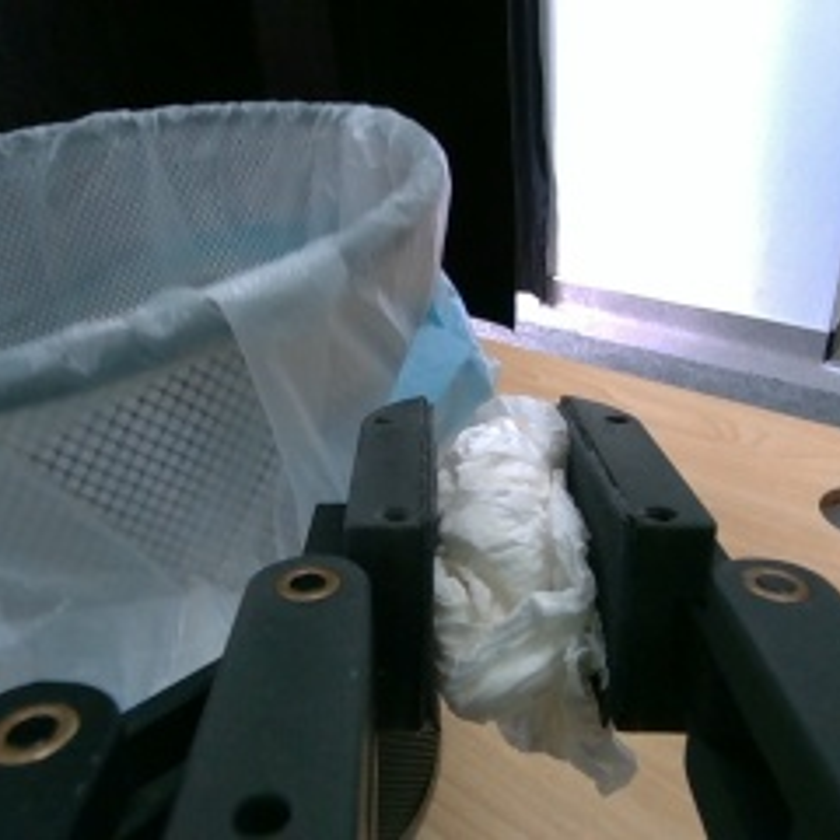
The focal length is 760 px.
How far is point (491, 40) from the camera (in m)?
1.374
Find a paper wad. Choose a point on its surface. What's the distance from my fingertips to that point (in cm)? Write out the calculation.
Where the fingertips would meet: pixel (489, 463), depth ≈ 11.2 cm
Paper wad: pixel (505, 561), depth ≈ 8.5 cm
Forward = object depth - fingertip depth = 8.5 - 11.2 = -2.7 cm
Right of the fingertips ≈ 0.0 cm
Down from the fingertips ≈ 0.9 cm
Straight-line distance = √(forward² + right² + down²) = √((-2.7)² + 0.0² + 0.9²) = 2.8 cm
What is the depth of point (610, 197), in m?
1.859
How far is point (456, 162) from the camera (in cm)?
153.9
